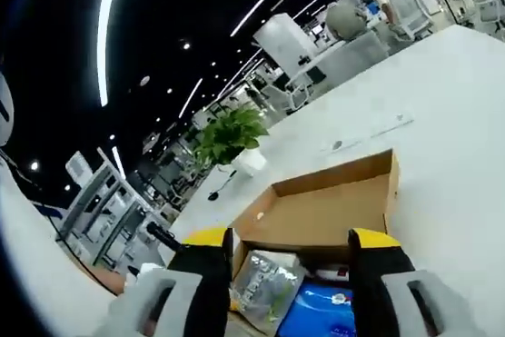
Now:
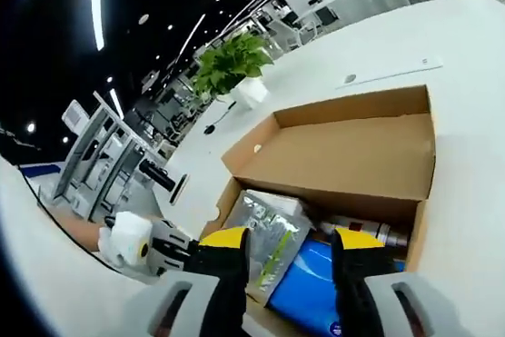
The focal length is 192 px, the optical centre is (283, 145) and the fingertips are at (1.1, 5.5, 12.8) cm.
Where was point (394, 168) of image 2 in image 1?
[366, 224]
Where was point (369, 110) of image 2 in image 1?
[348, 176]
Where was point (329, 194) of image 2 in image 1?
[320, 248]
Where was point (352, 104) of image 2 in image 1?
[336, 172]
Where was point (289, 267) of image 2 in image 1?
[291, 304]
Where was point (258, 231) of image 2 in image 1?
[265, 282]
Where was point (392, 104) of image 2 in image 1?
[367, 169]
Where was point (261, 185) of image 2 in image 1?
[264, 246]
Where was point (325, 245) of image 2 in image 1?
[320, 286]
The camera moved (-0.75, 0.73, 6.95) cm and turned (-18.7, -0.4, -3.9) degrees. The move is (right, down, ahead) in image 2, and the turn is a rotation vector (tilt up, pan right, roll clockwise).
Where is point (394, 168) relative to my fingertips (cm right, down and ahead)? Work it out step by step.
In image 1: (366, 224)
Lens distortion: too large to triangulate
Depth: about 18.5 cm
Right of the camera: about 12.2 cm
Down from the camera: about 2.5 cm
Offset = (right, down, depth) - fingertips = (12.2, 2.5, 18.5) - (1.1, 5.5, 12.8) = (11.1, -3.0, 5.7) cm
Is that point where the fingertips would close? no
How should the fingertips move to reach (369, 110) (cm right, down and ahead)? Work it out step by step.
In image 1: (348, 176)
Lens distortion: too large to triangulate
Depth: about 29.0 cm
Right of the camera: about 14.0 cm
Down from the camera: about -5.8 cm
Offset = (right, down, depth) - fingertips = (14.0, -5.8, 29.0) - (1.1, 5.5, 12.8) = (12.9, -11.3, 16.2) cm
Is that point where the fingertips would close? no
